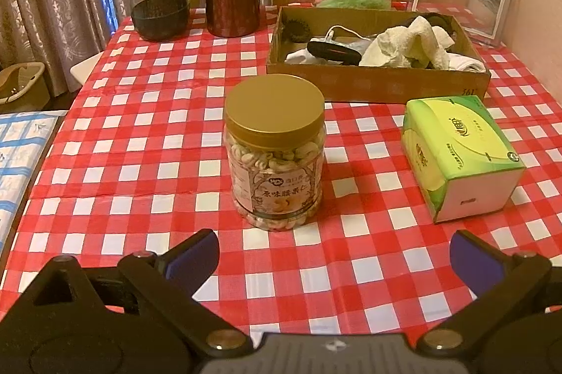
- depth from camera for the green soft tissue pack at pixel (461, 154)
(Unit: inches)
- The depth is 14.6 inches.
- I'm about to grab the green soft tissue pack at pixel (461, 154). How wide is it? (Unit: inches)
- The green soft tissue pack at pixel (461, 154): about 4.6 inches.
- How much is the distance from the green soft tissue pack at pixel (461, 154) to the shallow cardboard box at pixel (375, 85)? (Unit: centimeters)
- Roughly 21.0 centimeters in a straight line.
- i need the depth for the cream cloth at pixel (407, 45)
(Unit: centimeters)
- It's about 52.0 centimeters away.
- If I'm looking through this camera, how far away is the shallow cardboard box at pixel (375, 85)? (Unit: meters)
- I'd say 0.541 meters.
